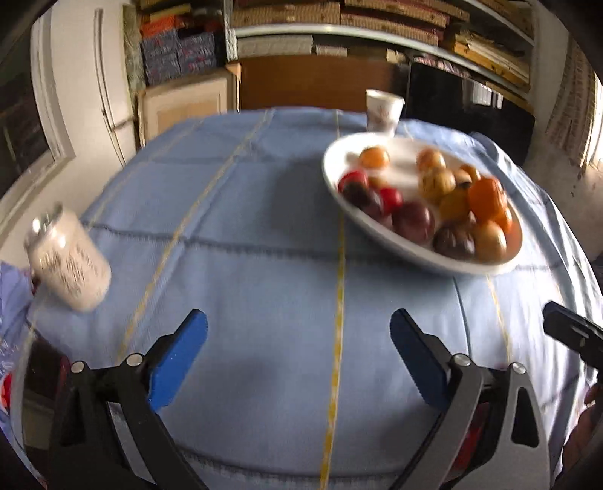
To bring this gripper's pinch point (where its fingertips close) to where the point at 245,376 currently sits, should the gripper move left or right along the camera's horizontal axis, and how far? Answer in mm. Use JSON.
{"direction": "left", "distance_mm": 33}

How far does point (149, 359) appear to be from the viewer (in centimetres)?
6.5

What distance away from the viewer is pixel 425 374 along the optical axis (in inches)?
2.78

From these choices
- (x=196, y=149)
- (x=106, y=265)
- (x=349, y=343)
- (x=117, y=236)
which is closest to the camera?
(x=349, y=343)

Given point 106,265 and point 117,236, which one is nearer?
point 106,265

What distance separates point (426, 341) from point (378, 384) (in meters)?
0.067

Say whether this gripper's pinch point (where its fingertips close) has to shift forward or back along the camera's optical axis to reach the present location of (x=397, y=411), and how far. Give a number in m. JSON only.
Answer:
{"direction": "back", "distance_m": 0.021}

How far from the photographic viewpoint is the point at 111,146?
890 millimetres

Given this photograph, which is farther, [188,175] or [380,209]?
[188,175]

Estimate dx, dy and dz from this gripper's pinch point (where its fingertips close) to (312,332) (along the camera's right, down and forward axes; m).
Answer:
(0.010, 0.022, 0.019)

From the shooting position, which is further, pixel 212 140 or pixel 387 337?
pixel 212 140

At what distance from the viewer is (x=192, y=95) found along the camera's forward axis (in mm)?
942

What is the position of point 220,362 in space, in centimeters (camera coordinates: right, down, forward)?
(-5.1, 7.5, 13.3)

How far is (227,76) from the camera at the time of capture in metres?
0.896

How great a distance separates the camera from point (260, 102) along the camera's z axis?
1027mm

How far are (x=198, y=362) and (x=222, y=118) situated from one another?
51.4cm

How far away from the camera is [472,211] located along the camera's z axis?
0.174 metres

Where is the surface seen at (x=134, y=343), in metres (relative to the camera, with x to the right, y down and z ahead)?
(-0.126, 0.073, 0.134)

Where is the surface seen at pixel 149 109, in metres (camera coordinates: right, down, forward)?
(-0.864, -0.803, 0.956)

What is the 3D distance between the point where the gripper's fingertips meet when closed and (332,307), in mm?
40

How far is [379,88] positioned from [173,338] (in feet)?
4.245

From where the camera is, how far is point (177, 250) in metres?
0.197

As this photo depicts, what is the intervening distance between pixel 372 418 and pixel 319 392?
39mm

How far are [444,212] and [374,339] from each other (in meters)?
0.158

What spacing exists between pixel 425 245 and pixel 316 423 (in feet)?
0.538

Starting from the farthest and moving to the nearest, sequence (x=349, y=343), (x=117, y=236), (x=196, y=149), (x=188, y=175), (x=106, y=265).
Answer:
(x=196, y=149) > (x=188, y=175) > (x=117, y=236) > (x=106, y=265) > (x=349, y=343)

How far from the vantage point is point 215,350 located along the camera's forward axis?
139 mm
